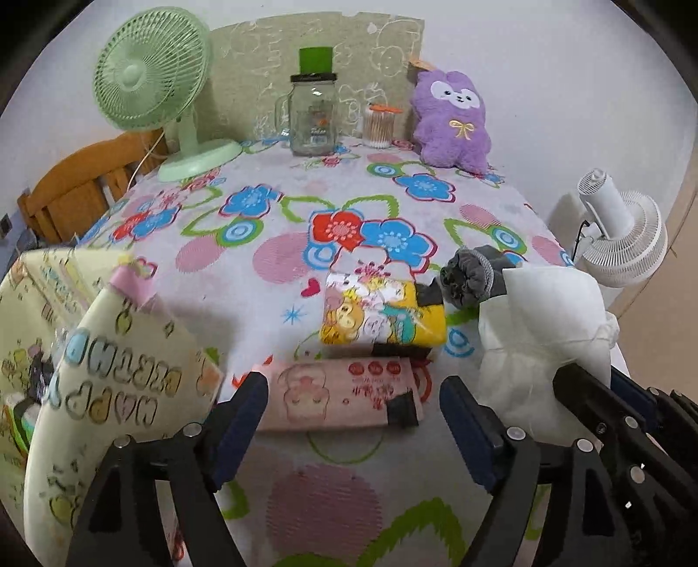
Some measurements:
Using the wrist camera's axes, express the position of the pink tissue pack at 340,392 relative to the purple plush at 451,122 as left/right, up/down and forward/back distances. Answer in cm. Use signs: + is right and up and forward. -16.3, -33.4, -19.5
If the robot picked up the yellow cartoon tissue pack at 384,314 and carried it over to the purple plush at 451,122, would it move up or down in the image? up
Along the camera's depth axis, is the purple plush at 451,122 closer or farther than the yellow cartoon tissue pack at 384,314? farther
